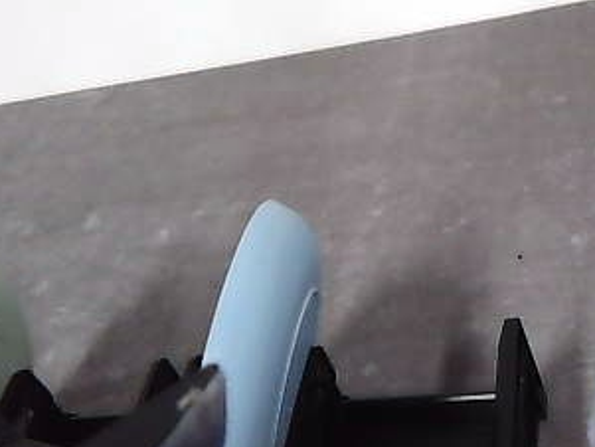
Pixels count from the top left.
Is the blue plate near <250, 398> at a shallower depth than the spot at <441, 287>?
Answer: yes
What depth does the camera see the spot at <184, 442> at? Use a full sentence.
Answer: From the look of it, the spot at <184, 442> is 11.1 cm from the camera.
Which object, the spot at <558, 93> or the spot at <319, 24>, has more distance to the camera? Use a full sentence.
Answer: Seen from the camera, of the spot at <558, 93> and the spot at <319, 24> the further one is the spot at <319, 24>.
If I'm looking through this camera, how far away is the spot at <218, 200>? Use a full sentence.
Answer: The distance between the lens and the spot at <218, 200> is 73.1 cm.
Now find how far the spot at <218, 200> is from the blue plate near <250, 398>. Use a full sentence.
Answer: The direct distance between the blue plate near <250, 398> and the spot at <218, 200> works out to 38.8 cm.
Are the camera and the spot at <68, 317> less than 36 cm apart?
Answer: no
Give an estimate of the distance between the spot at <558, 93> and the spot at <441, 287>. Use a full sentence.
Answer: In the real scene, the spot at <558, 93> and the spot at <441, 287> are separated by 20.0 cm, point to point.
